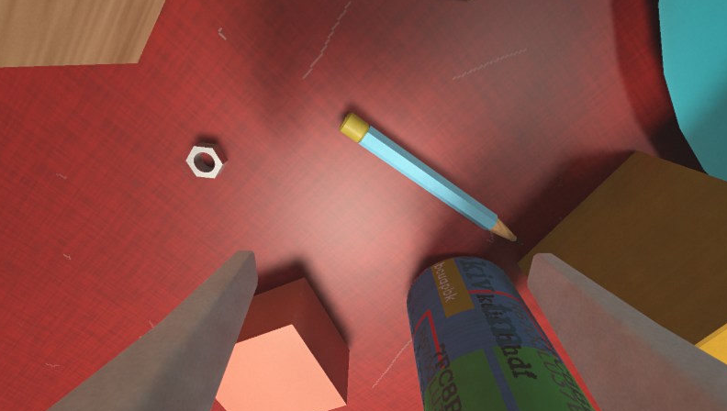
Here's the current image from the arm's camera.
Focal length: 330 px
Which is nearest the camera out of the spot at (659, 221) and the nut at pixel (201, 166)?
the spot at (659, 221)
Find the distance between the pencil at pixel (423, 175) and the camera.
~13.7 centimeters
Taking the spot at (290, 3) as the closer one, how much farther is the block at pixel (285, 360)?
~2.8 centimeters
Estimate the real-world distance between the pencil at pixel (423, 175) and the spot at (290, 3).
~8.1 centimeters
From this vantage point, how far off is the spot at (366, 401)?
~20.5 centimeters
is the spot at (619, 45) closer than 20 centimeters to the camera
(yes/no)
yes
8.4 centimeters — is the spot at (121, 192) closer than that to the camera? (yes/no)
no
